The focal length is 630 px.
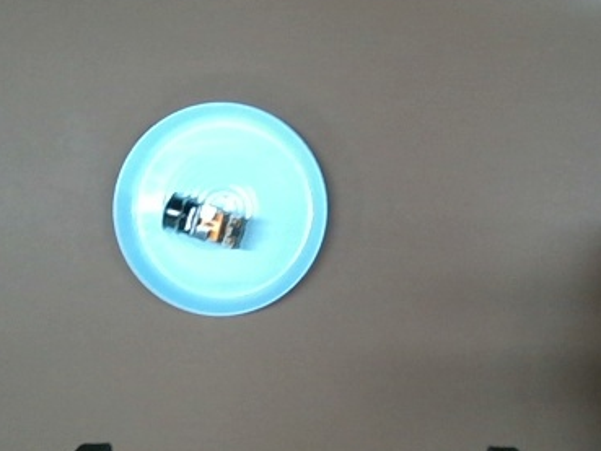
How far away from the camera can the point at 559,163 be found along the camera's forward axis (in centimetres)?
56.1

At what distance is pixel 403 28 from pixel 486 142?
5.02 inches

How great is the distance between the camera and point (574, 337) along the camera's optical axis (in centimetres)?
55.7

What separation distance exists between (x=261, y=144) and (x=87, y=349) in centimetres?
24.2

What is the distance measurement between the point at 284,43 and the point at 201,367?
0.301 meters

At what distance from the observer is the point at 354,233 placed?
56.8cm

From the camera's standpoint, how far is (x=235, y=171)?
1.873ft

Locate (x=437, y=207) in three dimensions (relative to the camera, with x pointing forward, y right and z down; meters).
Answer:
(0.566, 0.124, -0.016)

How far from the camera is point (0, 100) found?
0.585 meters

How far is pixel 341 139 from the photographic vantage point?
0.571 metres

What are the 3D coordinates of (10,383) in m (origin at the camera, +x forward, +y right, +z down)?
(0.579, -0.260, 0.143)

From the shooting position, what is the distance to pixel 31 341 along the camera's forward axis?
579mm

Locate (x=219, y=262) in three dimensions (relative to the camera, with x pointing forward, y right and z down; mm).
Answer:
(569, -72, 34)

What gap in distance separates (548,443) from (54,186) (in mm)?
504

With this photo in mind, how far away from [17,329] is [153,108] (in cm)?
23.4

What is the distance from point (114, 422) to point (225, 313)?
145mm

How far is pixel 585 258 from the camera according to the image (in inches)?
21.98

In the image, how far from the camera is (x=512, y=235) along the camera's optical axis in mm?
562
